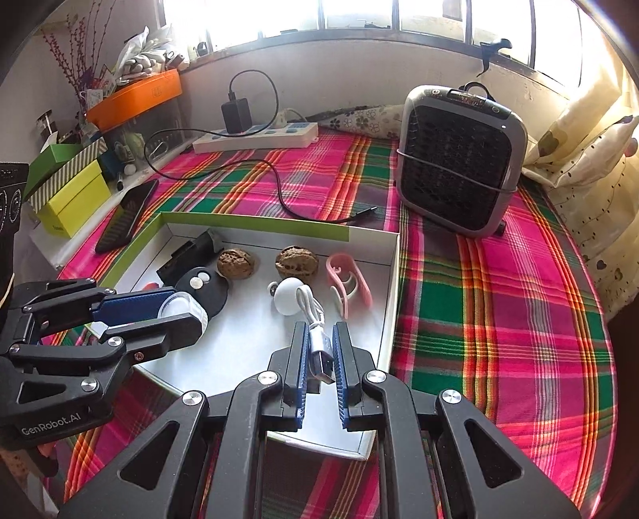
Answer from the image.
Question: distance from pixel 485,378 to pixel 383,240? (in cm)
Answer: 12.6 cm

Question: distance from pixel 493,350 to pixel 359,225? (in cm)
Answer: 16.4 cm

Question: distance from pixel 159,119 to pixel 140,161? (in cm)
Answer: 11.3 cm

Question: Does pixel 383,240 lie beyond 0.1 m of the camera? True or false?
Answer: true

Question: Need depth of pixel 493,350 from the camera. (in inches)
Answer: 5.4 in

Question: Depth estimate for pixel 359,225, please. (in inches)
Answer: 9.2 in

